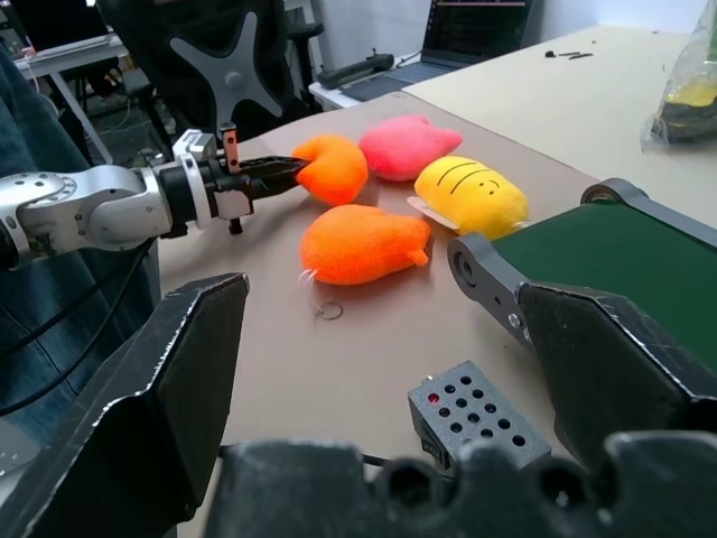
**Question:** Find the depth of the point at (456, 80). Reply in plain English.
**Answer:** The photo places the point at (456, 80) at a depth of 27.8 in.

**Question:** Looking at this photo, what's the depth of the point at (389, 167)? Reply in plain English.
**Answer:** Looking through the camera, the point at (389, 167) is about 17.4 in away.

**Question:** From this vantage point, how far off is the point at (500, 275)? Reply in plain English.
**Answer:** The range from the camera to the point at (500, 275) is 9.2 in.

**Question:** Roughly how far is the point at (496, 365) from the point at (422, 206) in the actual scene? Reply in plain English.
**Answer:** The 3D distance between the point at (496, 365) and the point at (422, 206) comes to 6.3 in.

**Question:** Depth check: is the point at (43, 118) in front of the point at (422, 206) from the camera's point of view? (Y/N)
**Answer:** N

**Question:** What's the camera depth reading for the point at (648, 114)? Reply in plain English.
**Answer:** The distance from the camera to the point at (648, 114) is 19.2 in.

